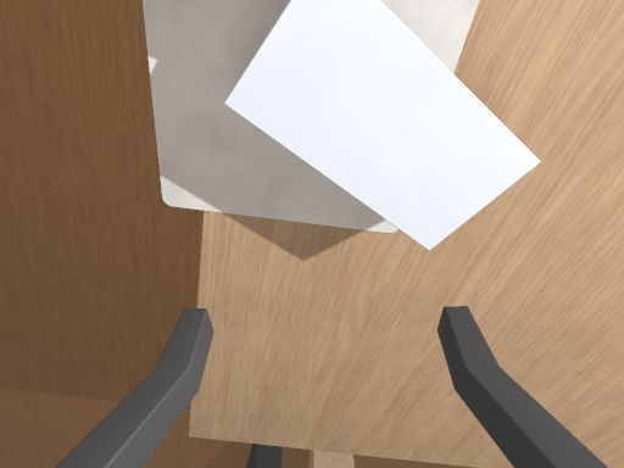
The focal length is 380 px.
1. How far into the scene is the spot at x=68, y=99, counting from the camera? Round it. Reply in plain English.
131 cm or so.
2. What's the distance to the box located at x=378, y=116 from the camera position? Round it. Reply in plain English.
30 cm.
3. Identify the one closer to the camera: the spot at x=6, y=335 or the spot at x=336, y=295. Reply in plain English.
The spot at x=336, y=295 is closer.
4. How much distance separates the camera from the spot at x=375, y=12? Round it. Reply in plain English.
It's about 26 cm away.
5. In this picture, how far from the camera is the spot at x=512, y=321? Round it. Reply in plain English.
Depth: 57 cm.
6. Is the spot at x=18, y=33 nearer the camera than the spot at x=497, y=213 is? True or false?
false
